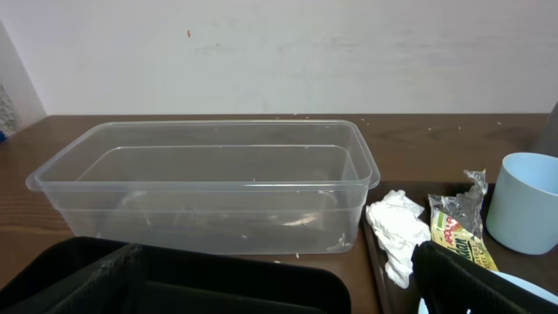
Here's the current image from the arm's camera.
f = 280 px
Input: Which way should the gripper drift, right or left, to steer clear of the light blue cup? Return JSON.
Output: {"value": "left"}
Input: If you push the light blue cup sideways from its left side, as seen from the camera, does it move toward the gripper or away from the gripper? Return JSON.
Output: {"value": "away from the gripper"}
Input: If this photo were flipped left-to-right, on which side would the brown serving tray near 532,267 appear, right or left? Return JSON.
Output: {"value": "left"}
